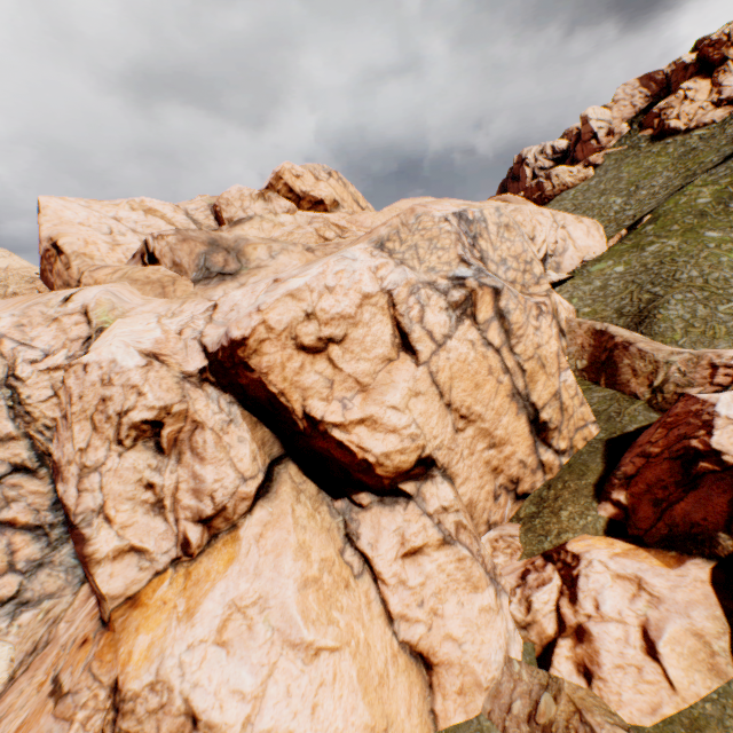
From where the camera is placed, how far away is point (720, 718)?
33.3 ft

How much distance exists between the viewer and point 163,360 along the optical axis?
15102mm

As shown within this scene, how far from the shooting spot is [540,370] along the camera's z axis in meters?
18.1

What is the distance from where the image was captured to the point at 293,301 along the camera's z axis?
13391mm

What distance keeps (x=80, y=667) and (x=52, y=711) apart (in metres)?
1.14

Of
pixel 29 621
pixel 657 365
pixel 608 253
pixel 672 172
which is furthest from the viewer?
pixel 672 172

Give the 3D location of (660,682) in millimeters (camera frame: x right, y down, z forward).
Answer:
(8748, 9396, 10914)

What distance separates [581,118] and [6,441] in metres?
97.7

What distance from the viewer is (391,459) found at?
1379 cm

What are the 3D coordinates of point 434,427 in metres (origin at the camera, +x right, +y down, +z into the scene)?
(2.74, 2.46, 14.72)

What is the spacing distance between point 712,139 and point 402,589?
75881mm

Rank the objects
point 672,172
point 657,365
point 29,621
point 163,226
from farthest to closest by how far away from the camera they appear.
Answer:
point 672,172 → point 163,226 → point 657,365 → point 29,621

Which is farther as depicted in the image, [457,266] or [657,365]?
[657,365]

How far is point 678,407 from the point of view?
675 inches

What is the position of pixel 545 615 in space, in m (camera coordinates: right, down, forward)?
(6.46, 8.97, 13.20)

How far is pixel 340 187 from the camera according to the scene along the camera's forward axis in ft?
136

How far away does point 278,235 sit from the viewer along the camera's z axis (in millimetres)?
27281

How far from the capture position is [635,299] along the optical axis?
28.1 meters

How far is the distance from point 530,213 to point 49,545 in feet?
134

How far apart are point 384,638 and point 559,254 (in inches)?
1462

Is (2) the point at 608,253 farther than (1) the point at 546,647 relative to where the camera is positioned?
Yes

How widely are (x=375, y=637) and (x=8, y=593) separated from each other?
16566 mm

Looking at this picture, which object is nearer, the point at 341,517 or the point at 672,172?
the point at 341,517
